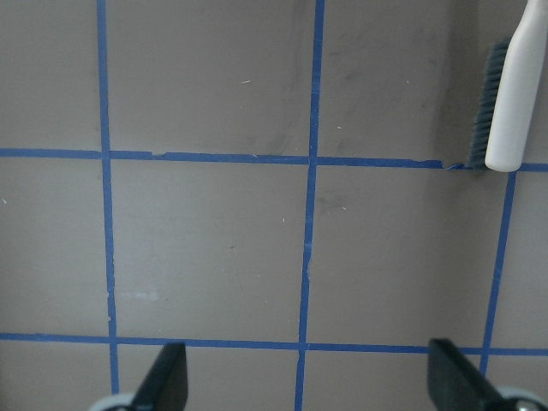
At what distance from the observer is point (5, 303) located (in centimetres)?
51.0

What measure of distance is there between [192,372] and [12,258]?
0.271m

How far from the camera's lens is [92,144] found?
469 mm

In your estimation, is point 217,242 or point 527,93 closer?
point 527,93

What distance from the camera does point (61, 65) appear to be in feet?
1.483

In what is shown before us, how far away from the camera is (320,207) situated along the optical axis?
48.1 cm

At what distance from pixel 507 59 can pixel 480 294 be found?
28.1 centimetres

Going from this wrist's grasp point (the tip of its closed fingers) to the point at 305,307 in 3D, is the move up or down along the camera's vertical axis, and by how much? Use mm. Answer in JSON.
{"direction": "down", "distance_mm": 71}

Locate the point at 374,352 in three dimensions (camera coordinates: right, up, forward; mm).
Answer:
(129, -189, 517)

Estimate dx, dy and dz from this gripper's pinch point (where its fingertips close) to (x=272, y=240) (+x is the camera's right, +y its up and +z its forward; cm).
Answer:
(-1.5, 1.7, 32.9)

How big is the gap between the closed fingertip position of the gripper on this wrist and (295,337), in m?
0.372

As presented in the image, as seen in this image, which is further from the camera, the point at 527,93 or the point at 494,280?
the point at 494,280

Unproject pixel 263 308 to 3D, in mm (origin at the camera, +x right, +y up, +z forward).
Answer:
(-15, -130, 507)

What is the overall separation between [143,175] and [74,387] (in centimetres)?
30.8

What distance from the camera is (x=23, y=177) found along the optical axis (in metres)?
0.478

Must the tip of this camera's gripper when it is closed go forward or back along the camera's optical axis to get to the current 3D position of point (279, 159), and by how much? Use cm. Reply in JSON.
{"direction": "forward", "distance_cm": 31.0}

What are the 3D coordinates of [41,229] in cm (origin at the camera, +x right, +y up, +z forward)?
(-28.9, -2.8, 49.0)

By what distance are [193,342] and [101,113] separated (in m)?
0.306

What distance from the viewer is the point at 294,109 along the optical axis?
459 millimetres

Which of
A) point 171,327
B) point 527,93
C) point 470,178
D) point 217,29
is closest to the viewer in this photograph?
point 527,93

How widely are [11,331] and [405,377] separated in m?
0.521

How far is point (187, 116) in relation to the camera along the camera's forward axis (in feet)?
1.516

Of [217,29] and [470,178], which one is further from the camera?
[470,178]

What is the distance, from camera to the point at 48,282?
50.3 centimetres

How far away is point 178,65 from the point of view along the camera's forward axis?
451 millimetres

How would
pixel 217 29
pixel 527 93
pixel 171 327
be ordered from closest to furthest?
1. pixel 527 93
2. pixel 217 29
3. pixel 171 327

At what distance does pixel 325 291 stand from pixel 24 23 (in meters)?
0.470
